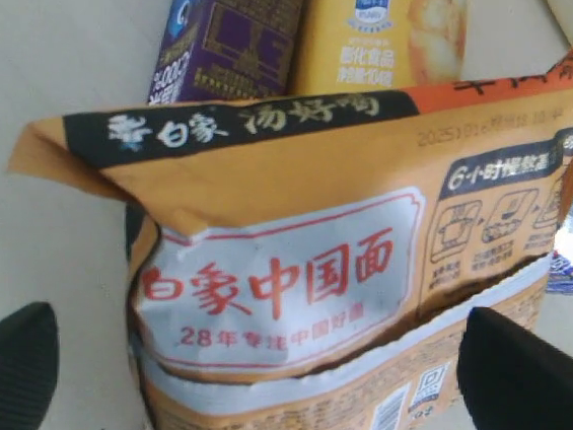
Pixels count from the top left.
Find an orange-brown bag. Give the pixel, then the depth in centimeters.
(282, 236), 9.8 cm
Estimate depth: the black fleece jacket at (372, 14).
This image doesn't seem to have a black fleece jacket in it.
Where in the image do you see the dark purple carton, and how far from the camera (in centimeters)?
(226, 39), 13.9 cm
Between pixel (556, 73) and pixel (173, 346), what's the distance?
11.5 cm
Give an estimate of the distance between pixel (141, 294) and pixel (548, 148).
10.8 cm
